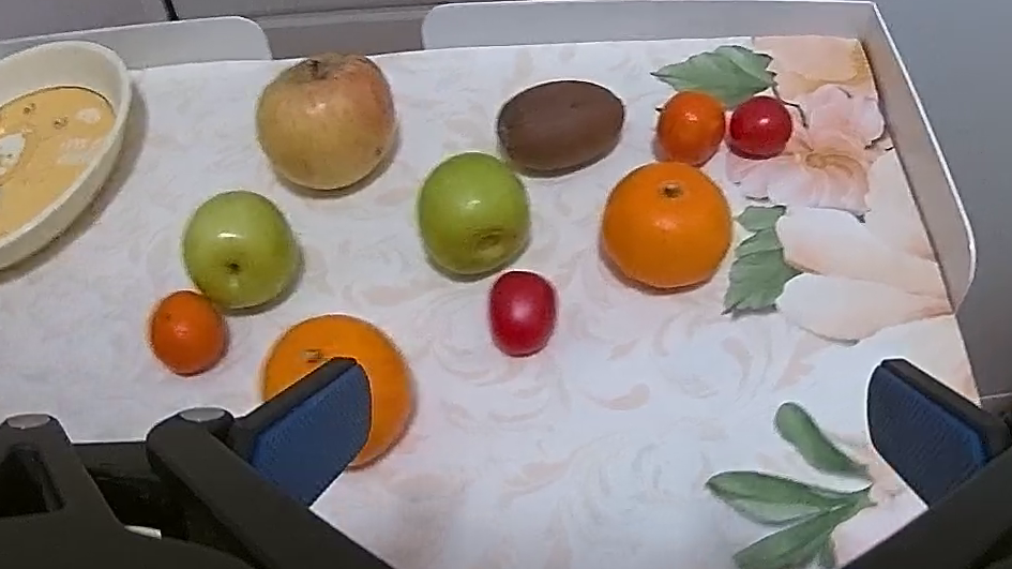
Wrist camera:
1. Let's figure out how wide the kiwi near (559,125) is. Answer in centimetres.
approx. 4.7 centimeters
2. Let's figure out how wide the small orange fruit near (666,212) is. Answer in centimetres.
approx. 5.7 centimeters
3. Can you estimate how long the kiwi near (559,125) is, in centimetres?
approx. 6.7 centimeters
